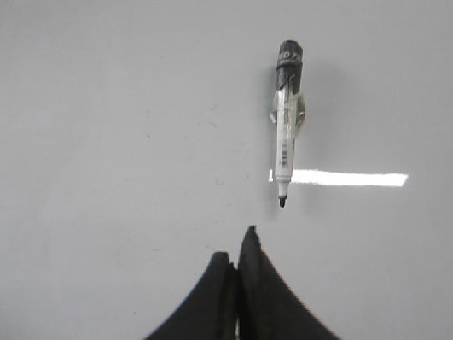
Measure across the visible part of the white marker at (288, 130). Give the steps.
Real size ~ 11.4 cm
Endpoints: (288, 40), (288, 184)
Size in the image = 184 - 40 = 144 px
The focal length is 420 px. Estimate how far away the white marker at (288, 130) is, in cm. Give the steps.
Depth = focal length * real size / size in the image = 420 * 11.4 / 144 = 33.2 cm
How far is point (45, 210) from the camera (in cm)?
35.8
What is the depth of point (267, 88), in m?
0.363
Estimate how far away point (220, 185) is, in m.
0.360
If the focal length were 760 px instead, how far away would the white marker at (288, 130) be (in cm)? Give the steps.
Depth = focal length * real size / size in the image = 760 * 11.4 / 144 = 60.2 cm
